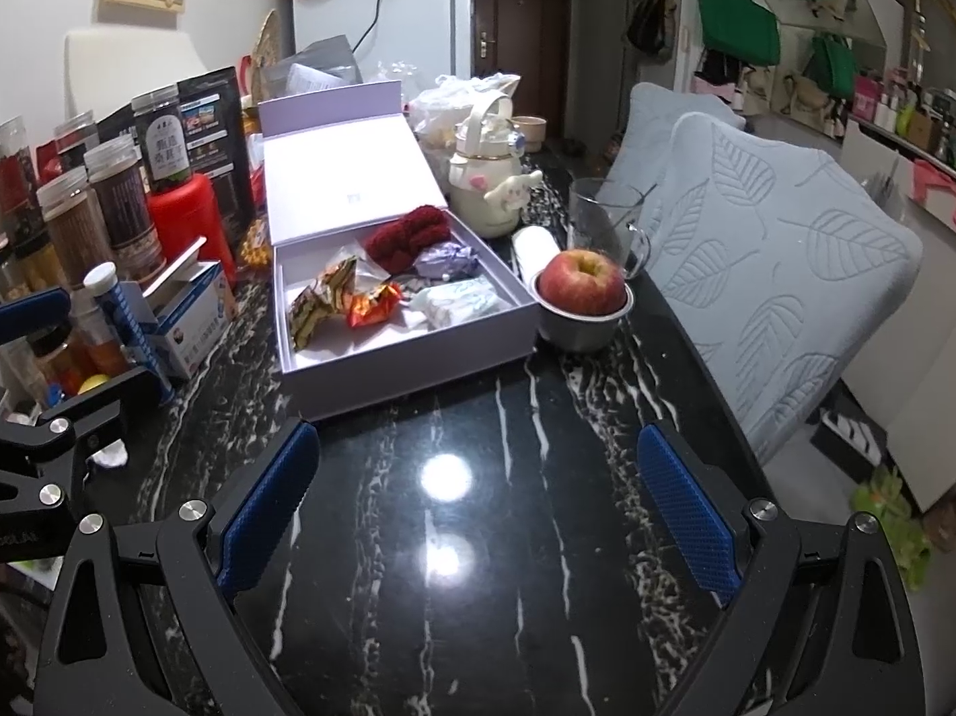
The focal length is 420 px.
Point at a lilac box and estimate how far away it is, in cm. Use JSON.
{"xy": [343, 160], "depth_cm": 51.9}
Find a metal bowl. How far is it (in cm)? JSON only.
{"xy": [578, 333], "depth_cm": 35.1}
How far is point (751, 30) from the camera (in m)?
1.26
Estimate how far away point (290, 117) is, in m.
0.52
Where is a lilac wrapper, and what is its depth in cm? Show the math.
Position in the image: (447, 260)
Edges: (416, 269), (475, 254)
Span in the image = sqrt((475 - 416)^2 + (269 - 254)^2) = 61 px
True span: about 6.6 cm
Depth = focal length * true span / span in the image = 420 * 6.6 / 61 = 45.4 cm
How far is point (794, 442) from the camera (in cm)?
103.6
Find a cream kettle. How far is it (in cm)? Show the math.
Position in the image: (492, 187)
Edges: (450, 182), (523, 151)
Span in the image = sqrt((523 - 450)^2 + (182 - 151)^2) = 79 px
True span: about 10.1 cm
Depth = focal length * true span / span in the image = 420 * 10.1 / 79 = 53.7 cm
